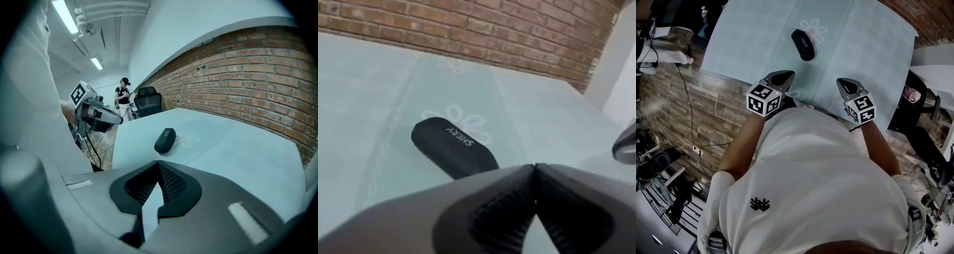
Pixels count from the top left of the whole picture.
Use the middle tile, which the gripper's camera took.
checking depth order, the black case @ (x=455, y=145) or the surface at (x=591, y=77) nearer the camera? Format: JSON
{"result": "black case @ (x=455, y=145)"}
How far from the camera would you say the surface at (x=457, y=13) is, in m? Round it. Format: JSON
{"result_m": 0.65}
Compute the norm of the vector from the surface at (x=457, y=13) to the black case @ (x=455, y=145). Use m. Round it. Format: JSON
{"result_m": 0.61}
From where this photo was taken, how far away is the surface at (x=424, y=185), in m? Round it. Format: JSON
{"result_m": 0.27}
